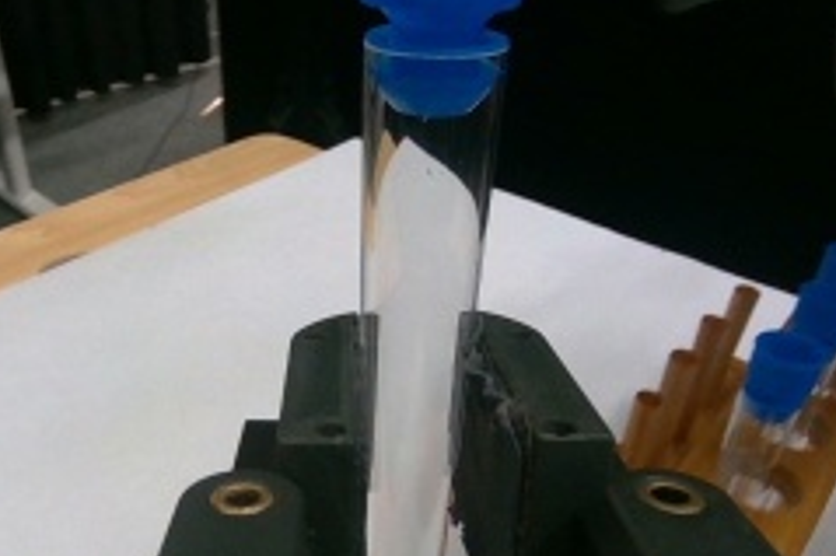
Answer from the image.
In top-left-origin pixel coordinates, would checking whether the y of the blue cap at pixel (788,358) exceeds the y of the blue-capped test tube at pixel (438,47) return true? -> yes
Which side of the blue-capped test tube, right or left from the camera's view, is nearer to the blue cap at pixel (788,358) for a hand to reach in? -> right
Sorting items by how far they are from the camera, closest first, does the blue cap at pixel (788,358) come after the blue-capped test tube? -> yes
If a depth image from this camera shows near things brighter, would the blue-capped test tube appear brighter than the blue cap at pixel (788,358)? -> yes
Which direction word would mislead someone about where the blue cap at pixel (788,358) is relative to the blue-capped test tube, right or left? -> left
